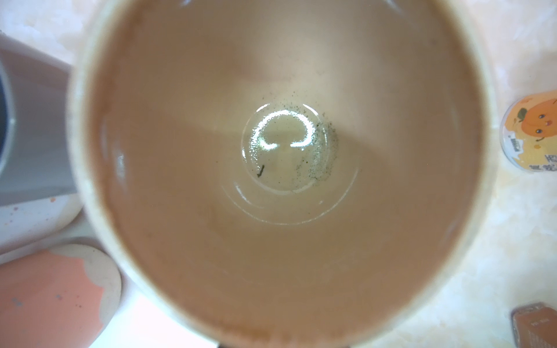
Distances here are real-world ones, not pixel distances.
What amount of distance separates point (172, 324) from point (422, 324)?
0.256 metres

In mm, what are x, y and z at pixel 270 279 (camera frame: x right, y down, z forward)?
(-5, 45, 82)

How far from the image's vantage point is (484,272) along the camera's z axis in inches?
7.99

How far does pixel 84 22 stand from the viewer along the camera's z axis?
0.189 meters

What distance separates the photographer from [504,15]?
197mm

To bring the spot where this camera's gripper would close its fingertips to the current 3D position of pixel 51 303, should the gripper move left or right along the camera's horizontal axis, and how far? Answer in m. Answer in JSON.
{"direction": "left", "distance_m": 0.152}

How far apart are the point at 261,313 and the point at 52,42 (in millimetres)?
294

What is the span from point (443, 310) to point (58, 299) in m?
0.334

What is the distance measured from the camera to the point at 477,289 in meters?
0.203

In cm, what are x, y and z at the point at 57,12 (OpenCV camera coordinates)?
(-21.6, -13.9, 18.8)

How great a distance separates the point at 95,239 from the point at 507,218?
419mm

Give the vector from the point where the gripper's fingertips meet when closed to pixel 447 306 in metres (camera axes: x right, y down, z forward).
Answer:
(0.175, 0.088, 0.109)

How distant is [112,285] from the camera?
0.172 metres

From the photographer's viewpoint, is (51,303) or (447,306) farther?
(447,306)

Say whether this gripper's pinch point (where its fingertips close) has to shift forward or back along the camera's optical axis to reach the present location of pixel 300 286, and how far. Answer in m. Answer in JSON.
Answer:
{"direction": "back", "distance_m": 0.017}

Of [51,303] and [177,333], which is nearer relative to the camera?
[51,303]

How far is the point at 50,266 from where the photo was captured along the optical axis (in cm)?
14.5

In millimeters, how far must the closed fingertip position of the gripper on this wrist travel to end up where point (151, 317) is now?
186

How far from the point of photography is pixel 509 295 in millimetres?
204

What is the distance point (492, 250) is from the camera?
0.665ft

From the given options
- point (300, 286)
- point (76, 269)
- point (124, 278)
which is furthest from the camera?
point (124, 278)

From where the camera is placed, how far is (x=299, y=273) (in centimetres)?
8.4

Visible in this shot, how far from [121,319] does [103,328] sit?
2.8 cm

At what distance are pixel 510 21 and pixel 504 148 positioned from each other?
0.399 ft

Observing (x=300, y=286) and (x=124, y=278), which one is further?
(x=124, y=278)

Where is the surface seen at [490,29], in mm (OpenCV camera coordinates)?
(212, -130, 197)

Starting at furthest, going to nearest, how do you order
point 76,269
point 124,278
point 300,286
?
point 124,278 → point 76,269 → point 300,286
